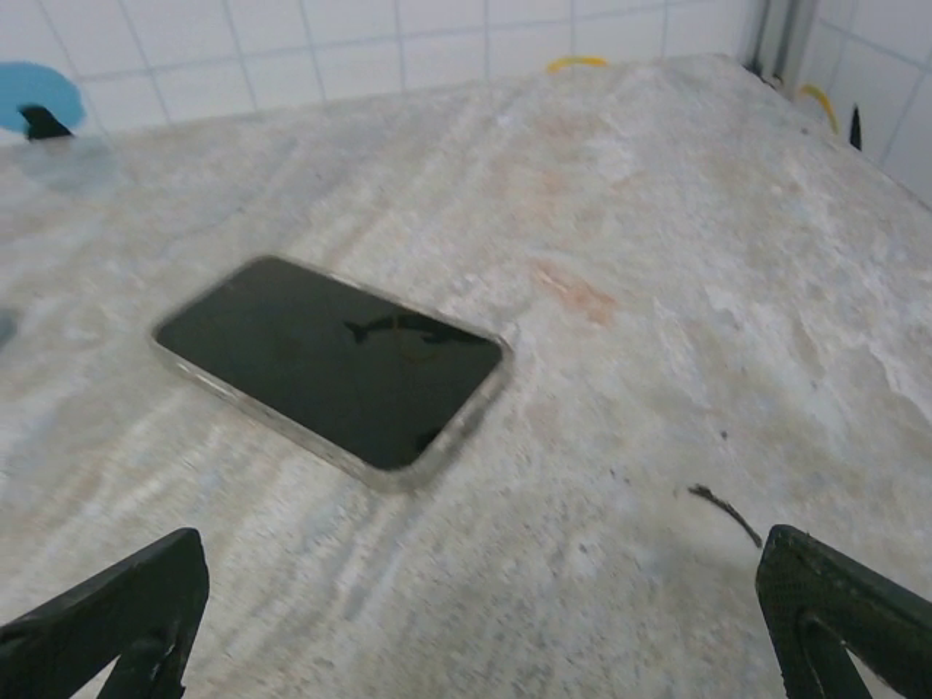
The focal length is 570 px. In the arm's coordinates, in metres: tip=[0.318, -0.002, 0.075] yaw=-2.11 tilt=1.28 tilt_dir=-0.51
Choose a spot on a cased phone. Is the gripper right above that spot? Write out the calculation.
Cased phone: pixel (332, 363)
Spot straight below the gripper: (511, 693)
Gap right in the image ≈ -0.064 m
Gap up in the image ≈ 0.113 m
Image right, in the arm's axes = (cos(yaw), sin(yaw)) = (cos(-2.11), sin(-2.11)) = (-0.513, -0.858)
Image up, in the arm's axes = (-sin(yaw), cos(yaw)) = (0.858, -0.513)
Move = gap right × image right + gap up × image up = -0.064 × (-0.513, -0.858) + 0.113 × (0.858, -0.513) = (0.130, -0.003) m
Target = tip + move = (0.318, -0.002) + (0.130, -0.003) = (0.448, -0.005) m
Length of the move = √(0.130² + (-0.003)²) = 0.130 m
Lined up (within 0.02 m)? 0.130 ≥ 0.02, so no
